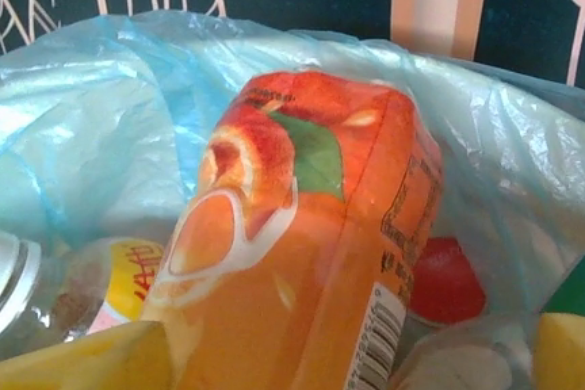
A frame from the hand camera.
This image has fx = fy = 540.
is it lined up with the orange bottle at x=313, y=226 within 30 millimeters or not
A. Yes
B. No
A
